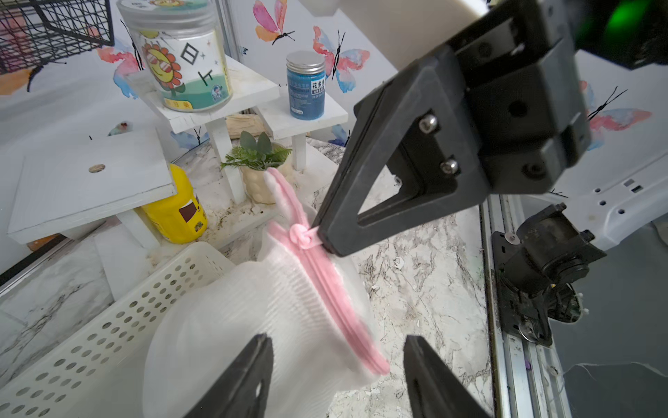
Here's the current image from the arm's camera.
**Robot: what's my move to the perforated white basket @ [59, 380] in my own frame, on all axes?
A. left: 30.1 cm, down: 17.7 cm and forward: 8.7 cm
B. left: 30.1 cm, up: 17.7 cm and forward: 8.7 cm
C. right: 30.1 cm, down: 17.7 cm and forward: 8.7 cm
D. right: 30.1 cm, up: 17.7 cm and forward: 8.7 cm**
A

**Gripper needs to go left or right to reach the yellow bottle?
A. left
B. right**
A

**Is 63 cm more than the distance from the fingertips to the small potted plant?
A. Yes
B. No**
A

